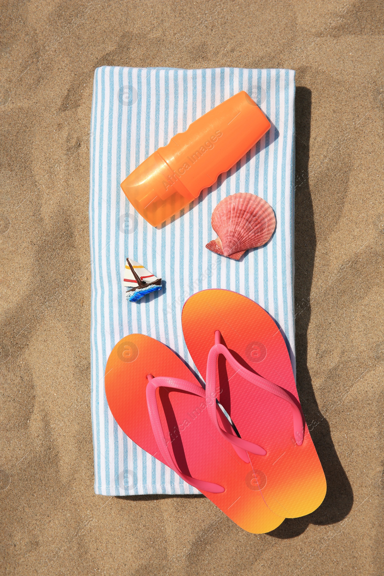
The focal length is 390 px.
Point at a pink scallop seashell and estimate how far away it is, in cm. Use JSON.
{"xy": [241, 225], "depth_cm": 40.8}
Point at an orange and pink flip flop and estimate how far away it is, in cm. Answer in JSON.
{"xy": [198, 424], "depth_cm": 44.0}
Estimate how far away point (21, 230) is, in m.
0.478
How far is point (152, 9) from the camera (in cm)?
46.8
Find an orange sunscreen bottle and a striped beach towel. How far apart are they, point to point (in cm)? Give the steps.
Orange sunscreen bottle: pixel (194, 159), depth ≈ 39.5 cm
Striped beach towel: pixel (178, 239), depth ≈ 43.0 cm
Gap across the image ≈ 7.9 cm
Depth gap = 43.0 − 39.5 = 3.5 cm
Distance = √(gap across the image² + depth gap²) = √(7.9² + 3.5²) = 8.6 cm
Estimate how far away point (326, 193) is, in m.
0.457
